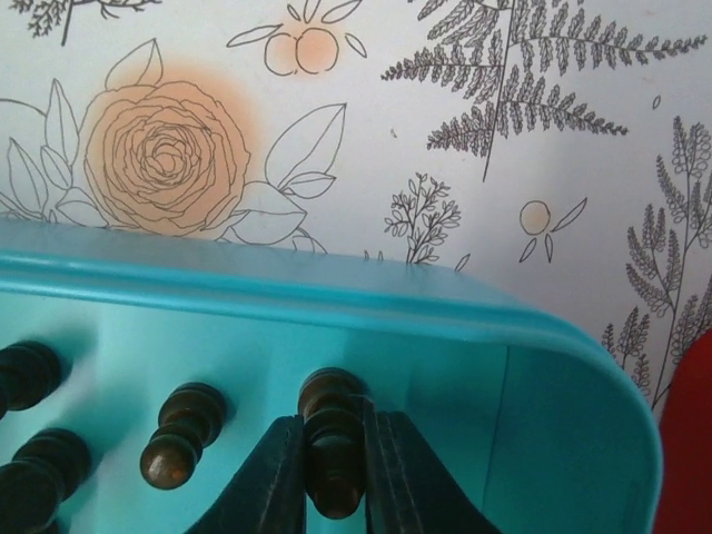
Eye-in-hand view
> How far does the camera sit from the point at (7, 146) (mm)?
109 mm
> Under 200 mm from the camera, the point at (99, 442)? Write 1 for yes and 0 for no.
1
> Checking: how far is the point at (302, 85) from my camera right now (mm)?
114 mm
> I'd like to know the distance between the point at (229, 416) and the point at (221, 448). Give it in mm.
9 mm
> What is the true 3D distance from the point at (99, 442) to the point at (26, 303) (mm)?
39 mm
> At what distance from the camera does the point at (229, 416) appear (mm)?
120 mm
